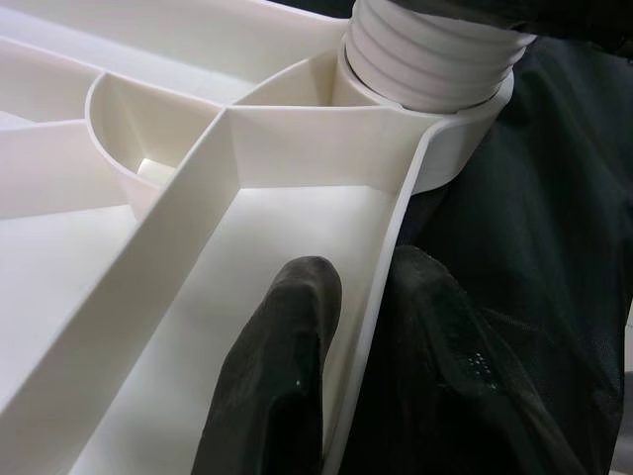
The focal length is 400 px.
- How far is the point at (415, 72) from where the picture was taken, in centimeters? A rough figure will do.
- The depth is 11 cm.
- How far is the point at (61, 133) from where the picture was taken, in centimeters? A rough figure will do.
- The depth is 12 cm.
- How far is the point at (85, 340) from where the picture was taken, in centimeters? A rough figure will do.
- The depth is 9 cm.
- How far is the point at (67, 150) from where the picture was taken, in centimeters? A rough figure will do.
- The depth is 13 cm.
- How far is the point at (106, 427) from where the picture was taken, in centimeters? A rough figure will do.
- The depth is 11 cm.
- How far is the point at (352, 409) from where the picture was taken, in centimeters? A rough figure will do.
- The depth is 7 cm.
